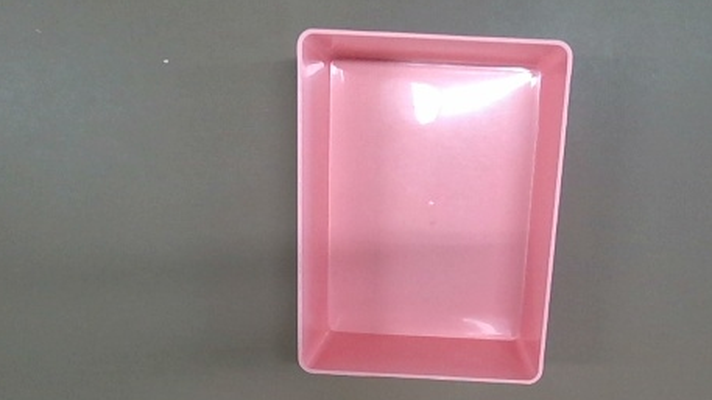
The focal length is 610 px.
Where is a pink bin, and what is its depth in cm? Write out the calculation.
Location: (432, 136)
Edges: (300, 200), (556, 212)
Size in the image = sqrt((556 - 300)**2 + (212 - 200)**2) = 256 px
True size ~ 24.6 cm
Distance = focal length * true size / size in the image = 610 * 24.6 / 256 = 58.6 cm
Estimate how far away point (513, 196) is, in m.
0.649
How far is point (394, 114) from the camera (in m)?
0.631
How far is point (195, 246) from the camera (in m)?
0.670
